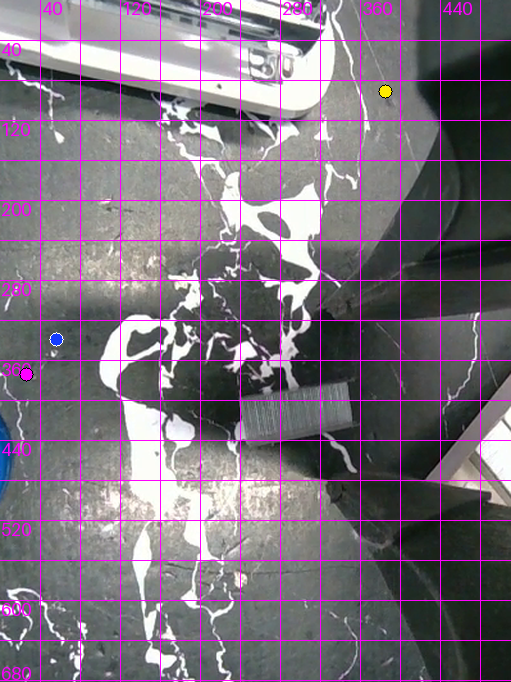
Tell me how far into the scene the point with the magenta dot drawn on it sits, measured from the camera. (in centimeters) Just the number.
13.3
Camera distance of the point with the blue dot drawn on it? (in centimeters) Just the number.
13.5
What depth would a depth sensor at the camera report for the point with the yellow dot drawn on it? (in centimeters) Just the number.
15.7
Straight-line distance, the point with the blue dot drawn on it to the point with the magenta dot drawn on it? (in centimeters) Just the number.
1.1
